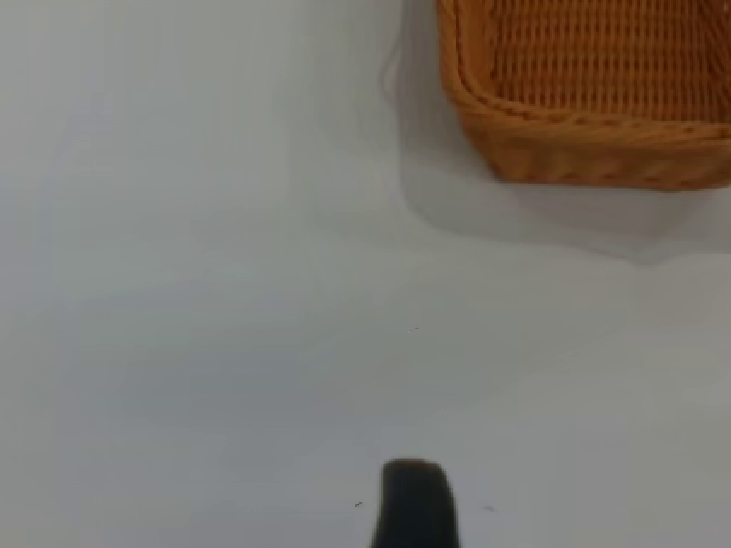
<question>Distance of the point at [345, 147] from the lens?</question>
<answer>57.2 centimetres.</answer>
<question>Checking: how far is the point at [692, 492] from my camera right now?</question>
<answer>49.8 centimetres.</answer>
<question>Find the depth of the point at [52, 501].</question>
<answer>46.8 centimetres.</answer>
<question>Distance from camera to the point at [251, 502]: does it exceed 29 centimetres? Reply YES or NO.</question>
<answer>YES.</answer>
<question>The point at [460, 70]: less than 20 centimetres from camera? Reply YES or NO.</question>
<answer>NO.</answer>
